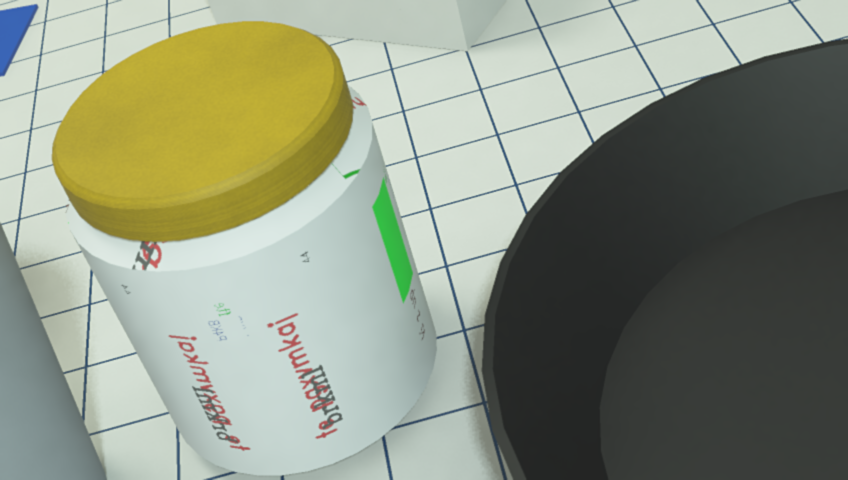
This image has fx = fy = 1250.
Distance of pixel <271, 240> from the lens?
=> 317 mm
Between pixel <406, 31> and the jar @ <250, 244>, what's the distance?
=> 242 mm
Work out which of the jar @ <250, 244> and pixel <525, 67> is closer to the camera.
=> the jar @ <250, 244>
Give me the range from the camera to pixel <380, 9>.
=> 536 mm
Tell me the distance from the camera to pixel <414, 315>.
=> 374 mm
Which one is farther, camera-wise: pixel <406, 31> or pixel <53, 345>?
=> pixel <406, 31>
Estimate the camera's range to pixel <148, 403>.
=> 416 mm
Taking depth into account, what's the distance between pixel <414, 315> and pixel <271, 240>?
=> 71 mm
